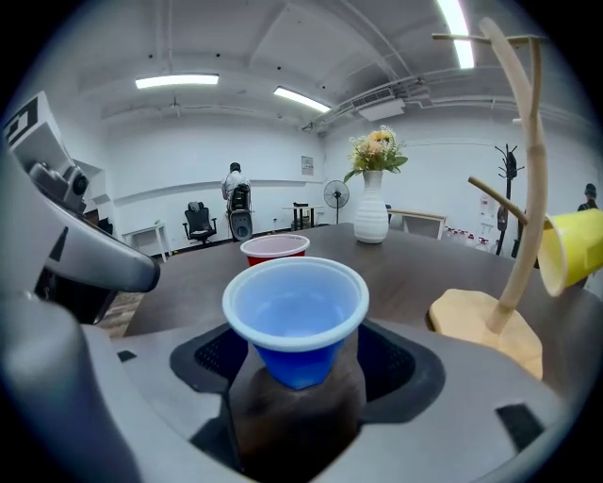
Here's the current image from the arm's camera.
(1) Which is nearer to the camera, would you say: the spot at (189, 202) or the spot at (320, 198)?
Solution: spot at (189, 202)
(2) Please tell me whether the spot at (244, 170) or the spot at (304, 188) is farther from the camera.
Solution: spot at (304, 188)
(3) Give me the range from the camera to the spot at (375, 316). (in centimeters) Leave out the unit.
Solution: 14
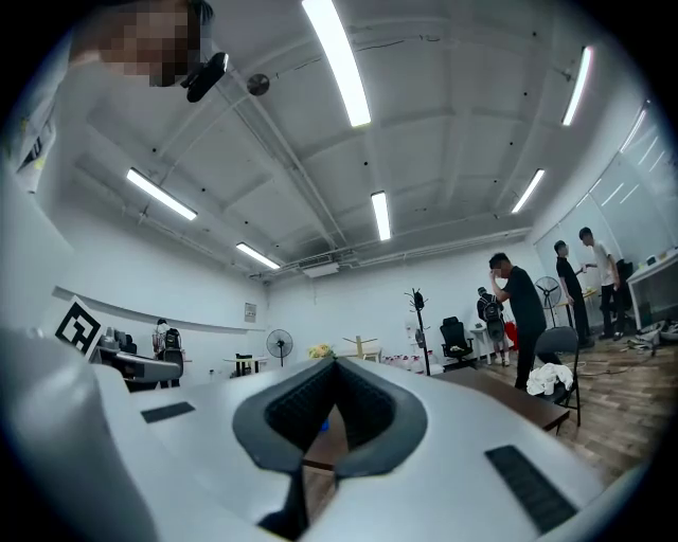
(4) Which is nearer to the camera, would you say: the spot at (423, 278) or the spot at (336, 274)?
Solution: spot at (423, 278)
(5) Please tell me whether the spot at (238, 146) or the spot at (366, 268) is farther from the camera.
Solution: spot at (366, 268)
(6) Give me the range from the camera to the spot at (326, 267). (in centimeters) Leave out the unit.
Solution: 392
